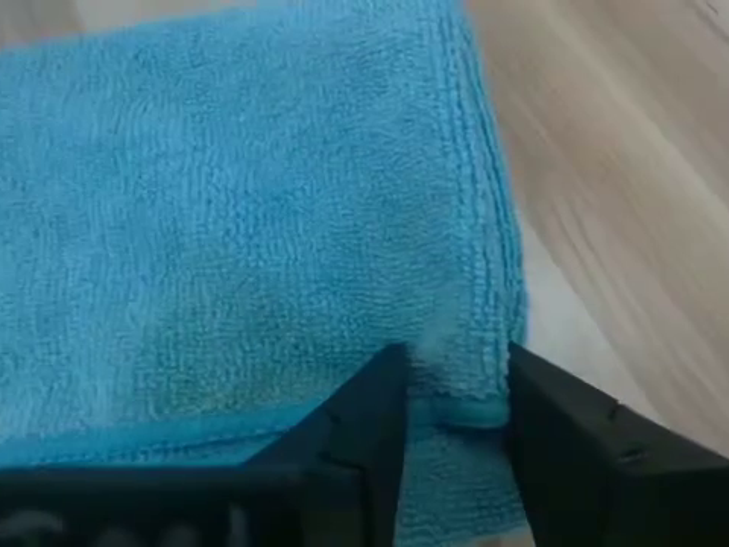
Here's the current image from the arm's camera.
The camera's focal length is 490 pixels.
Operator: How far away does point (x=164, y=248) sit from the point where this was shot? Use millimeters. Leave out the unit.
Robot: 119
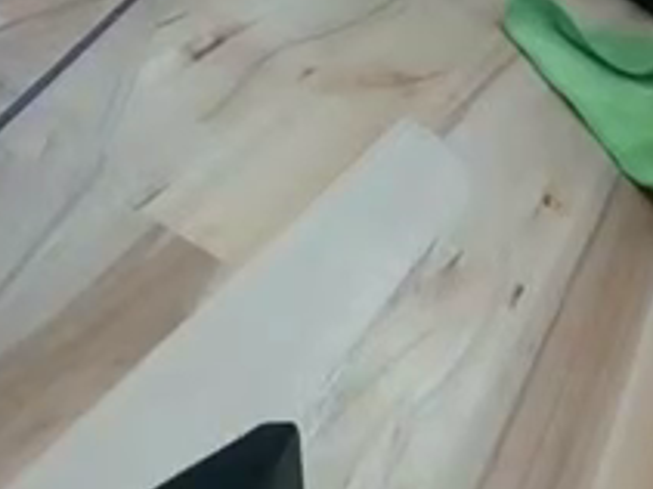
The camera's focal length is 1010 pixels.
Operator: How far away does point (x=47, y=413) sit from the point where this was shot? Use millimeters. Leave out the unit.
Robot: 260
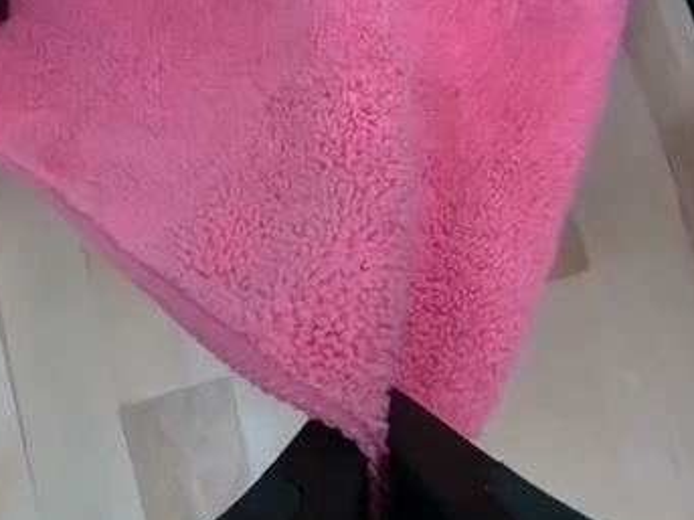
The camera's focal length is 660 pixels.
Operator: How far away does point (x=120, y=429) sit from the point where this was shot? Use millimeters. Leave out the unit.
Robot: 242
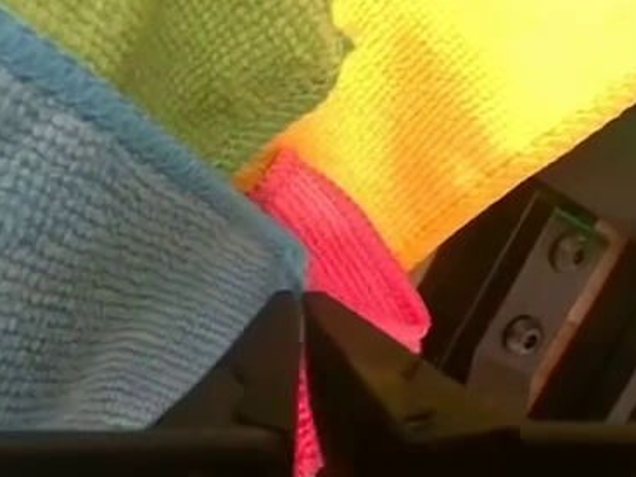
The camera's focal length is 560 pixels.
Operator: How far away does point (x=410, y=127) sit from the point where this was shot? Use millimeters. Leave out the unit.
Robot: 117
